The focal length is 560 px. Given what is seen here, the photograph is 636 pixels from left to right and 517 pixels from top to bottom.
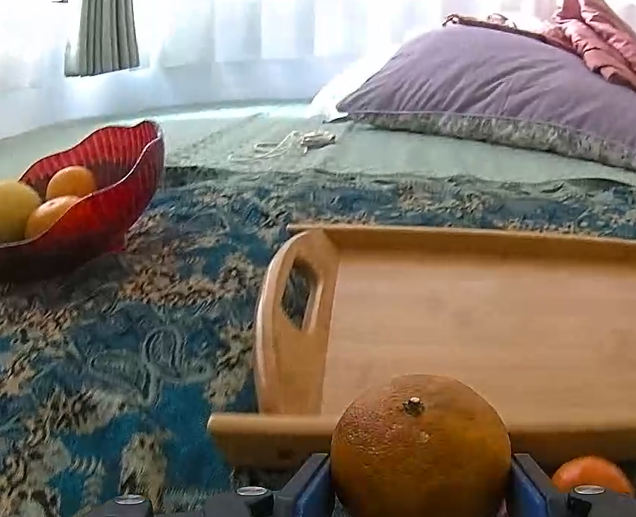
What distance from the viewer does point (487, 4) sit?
5.128 ft

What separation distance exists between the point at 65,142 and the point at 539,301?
4.051 feet

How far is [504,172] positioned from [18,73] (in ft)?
4.331

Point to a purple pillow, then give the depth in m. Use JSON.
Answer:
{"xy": [501, 83], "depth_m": 1.013}

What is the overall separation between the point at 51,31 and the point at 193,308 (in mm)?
1540

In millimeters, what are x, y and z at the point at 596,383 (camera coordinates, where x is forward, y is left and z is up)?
(260, -144, -64)

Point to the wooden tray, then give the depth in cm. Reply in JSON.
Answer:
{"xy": [539, 338], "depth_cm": 30.3}

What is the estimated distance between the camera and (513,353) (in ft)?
0.951

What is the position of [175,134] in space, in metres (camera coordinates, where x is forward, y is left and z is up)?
(1.167, 0.314, 0.270)

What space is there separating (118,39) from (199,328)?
1.572m

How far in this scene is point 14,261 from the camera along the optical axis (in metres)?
0.407

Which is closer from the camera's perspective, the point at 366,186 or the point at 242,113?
the point at 366,186

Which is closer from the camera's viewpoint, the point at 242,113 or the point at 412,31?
the point at 242,113

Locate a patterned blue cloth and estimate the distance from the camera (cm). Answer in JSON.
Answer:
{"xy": [53, 367], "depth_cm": 29.5}

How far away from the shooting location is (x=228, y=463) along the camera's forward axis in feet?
0.717

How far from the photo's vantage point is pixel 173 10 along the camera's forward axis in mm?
1683

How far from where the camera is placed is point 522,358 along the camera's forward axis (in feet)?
0.935

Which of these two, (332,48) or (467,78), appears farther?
(332,48)

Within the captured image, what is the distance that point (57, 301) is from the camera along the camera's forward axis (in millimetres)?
388

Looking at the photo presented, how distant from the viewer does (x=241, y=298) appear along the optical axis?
0.371 metres

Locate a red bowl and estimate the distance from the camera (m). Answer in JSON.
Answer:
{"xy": [90, 202], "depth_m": 0.407}
